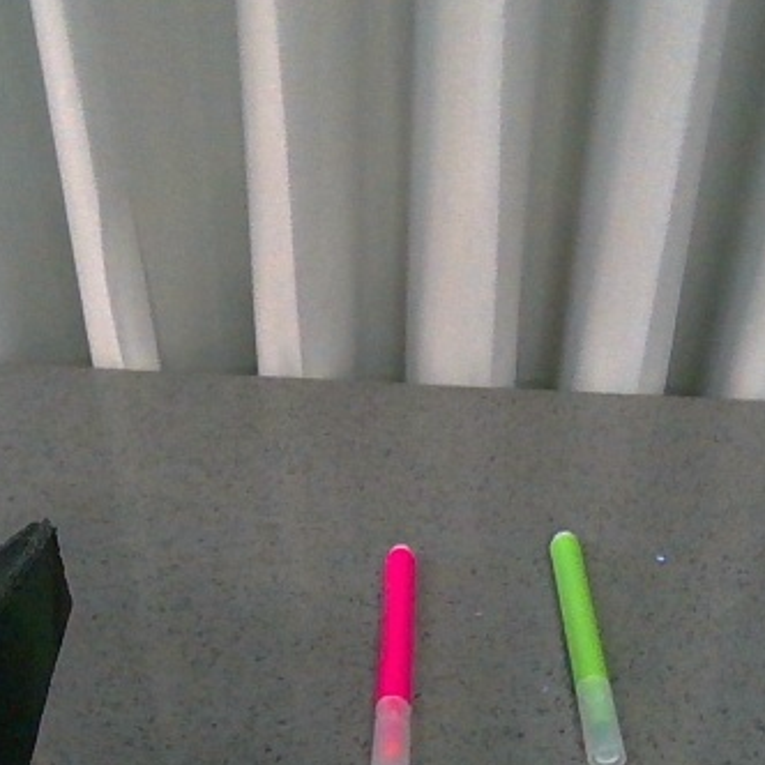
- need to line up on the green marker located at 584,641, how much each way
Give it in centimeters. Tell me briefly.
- Just 10.0 centimetres to the right and 26.2 centimetres down.
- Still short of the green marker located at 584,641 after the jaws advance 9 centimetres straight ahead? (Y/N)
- Y.
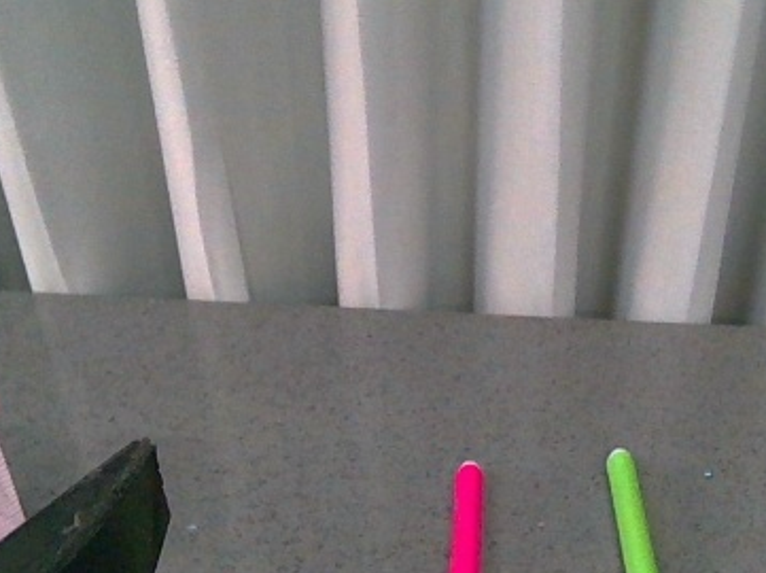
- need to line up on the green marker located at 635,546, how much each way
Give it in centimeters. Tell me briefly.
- Just 9.8 centimetres to the right and 26.4 centimetres down.
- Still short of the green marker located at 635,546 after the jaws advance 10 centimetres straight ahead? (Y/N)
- Y.
